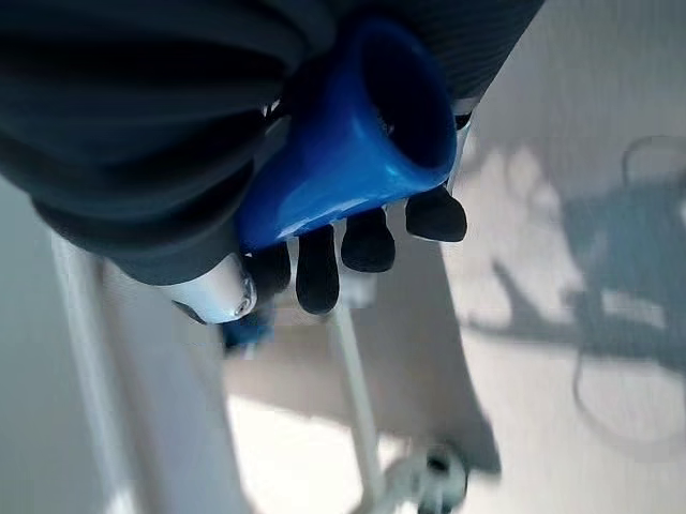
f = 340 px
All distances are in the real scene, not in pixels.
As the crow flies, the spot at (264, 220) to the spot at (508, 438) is 622mm.
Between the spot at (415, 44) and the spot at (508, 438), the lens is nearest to the spot at (415, 44).
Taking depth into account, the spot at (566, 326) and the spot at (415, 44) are 528mm apart.
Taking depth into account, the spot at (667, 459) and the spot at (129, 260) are 640mm apart.
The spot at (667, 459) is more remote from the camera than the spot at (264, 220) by 322mm.
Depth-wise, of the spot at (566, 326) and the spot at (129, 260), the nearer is the spot at (129, 260).
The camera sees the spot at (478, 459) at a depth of 592mm.
